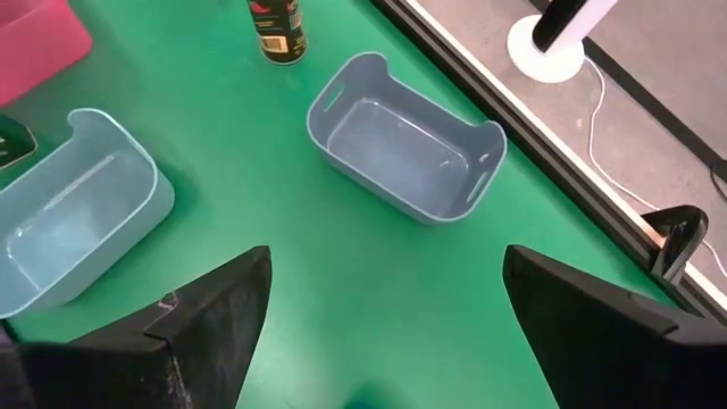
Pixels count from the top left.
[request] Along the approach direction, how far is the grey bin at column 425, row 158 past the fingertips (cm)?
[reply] 25.6 centimeters
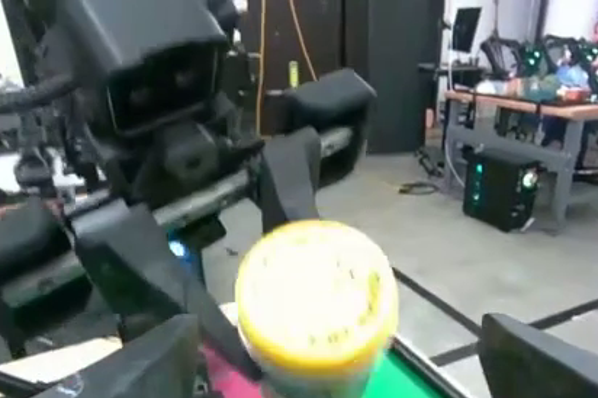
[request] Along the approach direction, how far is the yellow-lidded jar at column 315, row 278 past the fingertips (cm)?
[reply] 3.7 centimeters
